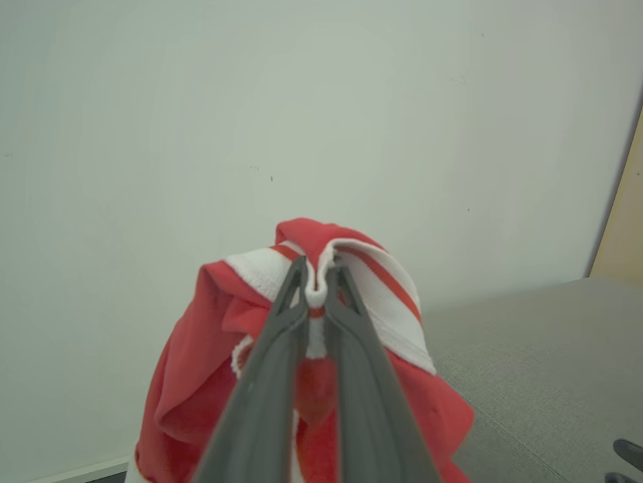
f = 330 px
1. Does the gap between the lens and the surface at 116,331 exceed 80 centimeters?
no
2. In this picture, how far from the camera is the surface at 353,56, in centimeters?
About 60.1 centimeters.
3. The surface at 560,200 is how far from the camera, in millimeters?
It's roughly 1077 millimeters from the lens.
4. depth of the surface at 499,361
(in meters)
It's 0.534 meters away.
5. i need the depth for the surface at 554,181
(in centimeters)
Its depth is about 102.8 centimeters.
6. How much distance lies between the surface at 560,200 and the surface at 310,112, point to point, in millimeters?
Somewhere around 957 millimeters.
